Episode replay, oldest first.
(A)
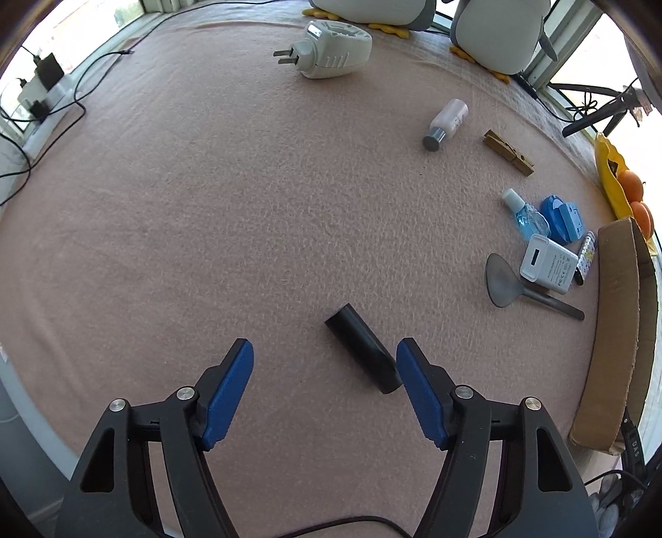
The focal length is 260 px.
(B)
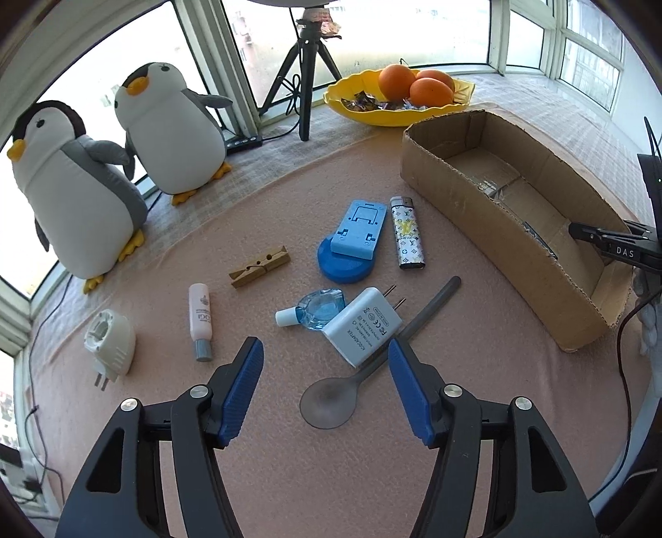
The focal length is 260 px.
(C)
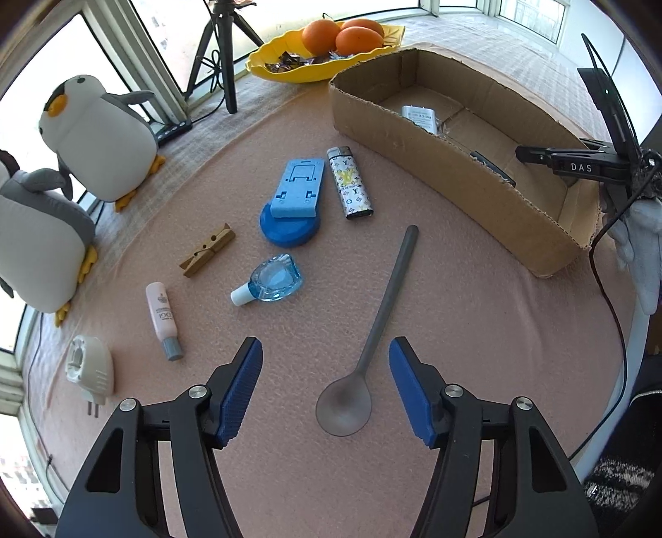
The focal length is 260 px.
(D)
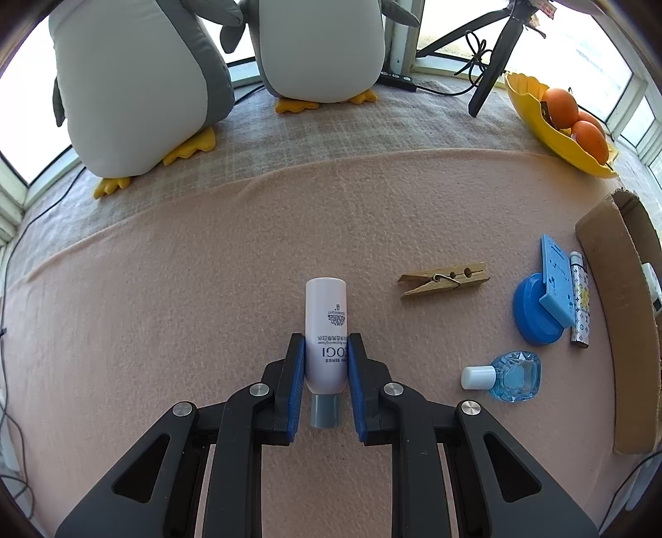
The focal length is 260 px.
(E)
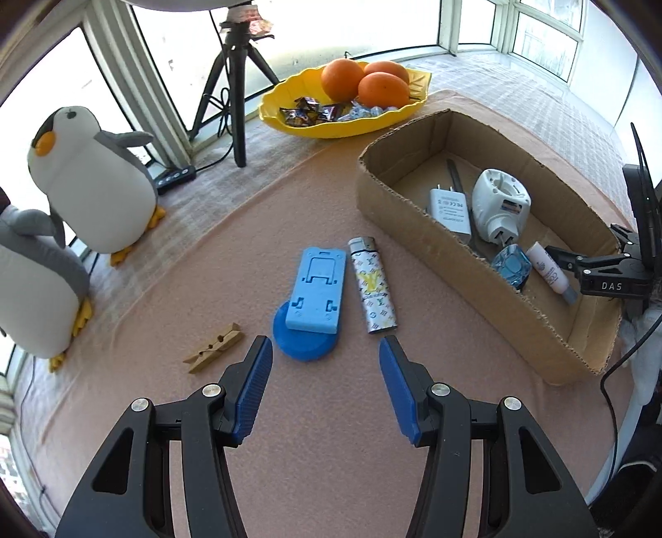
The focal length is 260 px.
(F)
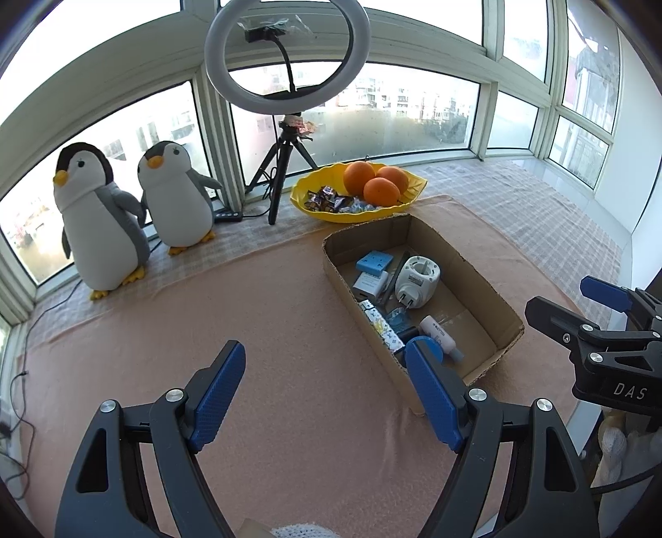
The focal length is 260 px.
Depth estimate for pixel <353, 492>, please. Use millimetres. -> approx. 186 mm
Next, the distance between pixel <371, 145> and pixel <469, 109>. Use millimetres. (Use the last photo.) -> approx. 466 mm
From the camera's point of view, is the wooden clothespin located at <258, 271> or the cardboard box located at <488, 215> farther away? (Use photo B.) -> the wooden clothespin
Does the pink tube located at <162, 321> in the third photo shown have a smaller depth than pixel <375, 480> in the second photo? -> no
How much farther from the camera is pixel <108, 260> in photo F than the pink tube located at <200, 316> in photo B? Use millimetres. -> 145 mm
